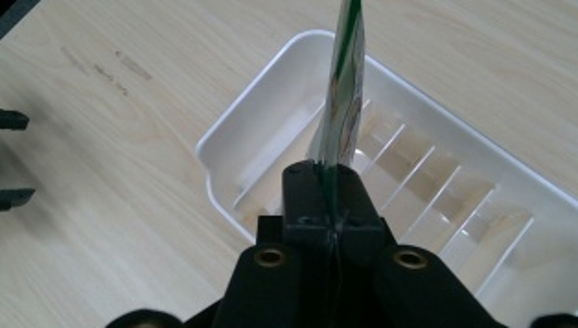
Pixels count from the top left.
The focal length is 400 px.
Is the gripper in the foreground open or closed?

Closed on a thin packet

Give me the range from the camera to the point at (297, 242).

roughly 8.0 centimetres

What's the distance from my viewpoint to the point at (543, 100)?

roughly 34.4 centimetres

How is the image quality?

The image is a bit soft and grainy, and the gripper looks very dark against the pale table.

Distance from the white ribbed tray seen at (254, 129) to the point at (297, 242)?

roughly 23.8 centimetres

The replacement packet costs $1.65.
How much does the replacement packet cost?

The replacement packet costs $1.65.

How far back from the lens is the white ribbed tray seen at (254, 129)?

roughly 31.2 centimetres

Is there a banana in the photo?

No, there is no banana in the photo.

